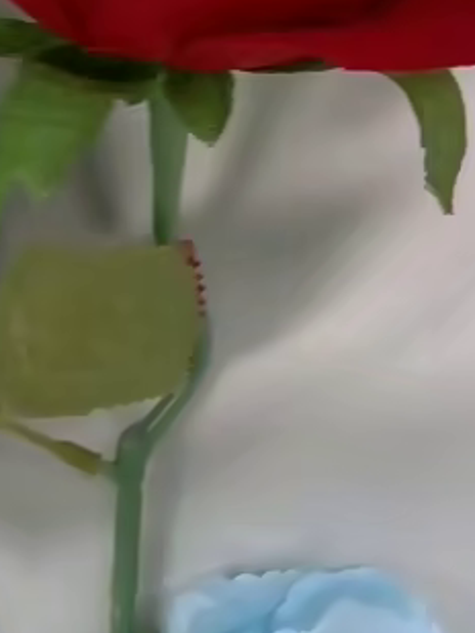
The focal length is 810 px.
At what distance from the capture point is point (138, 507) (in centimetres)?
16.5

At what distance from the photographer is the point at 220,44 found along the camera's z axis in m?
0.08

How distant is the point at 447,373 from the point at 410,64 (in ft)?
0.27

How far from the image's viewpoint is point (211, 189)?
138mm

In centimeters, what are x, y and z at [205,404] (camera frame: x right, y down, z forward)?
(-0.6, 1.6, 15.7)

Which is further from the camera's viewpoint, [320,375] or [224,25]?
[320,375]

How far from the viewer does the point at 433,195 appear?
135 mm

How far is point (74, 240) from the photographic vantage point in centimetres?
14.3

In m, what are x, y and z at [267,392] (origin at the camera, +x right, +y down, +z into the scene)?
(0.005, 0.014, 0.155)

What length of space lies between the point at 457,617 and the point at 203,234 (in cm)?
9.5

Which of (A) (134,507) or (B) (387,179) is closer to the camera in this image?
(B) (387,179)

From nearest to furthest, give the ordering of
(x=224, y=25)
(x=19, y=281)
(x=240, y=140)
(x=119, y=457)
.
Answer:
(x=224, y=25) → (x=19, y=281) → (x=240, y=140) → (x=119, y=457)

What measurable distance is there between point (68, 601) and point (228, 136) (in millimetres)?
111

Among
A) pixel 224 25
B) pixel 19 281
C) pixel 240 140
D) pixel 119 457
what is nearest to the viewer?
pixel 224 25

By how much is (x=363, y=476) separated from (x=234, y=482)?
0.081ft

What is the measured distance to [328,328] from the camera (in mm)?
148

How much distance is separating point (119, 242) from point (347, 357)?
4.6 cm

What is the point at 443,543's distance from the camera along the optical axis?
0.546 feet

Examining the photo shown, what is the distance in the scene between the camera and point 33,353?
0.12 metres

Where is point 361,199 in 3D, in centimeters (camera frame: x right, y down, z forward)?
(2.0, -2.0, 13.7)

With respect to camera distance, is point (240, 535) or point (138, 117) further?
point (240, 535)

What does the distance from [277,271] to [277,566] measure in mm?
65

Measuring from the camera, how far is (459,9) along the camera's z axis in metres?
0.08
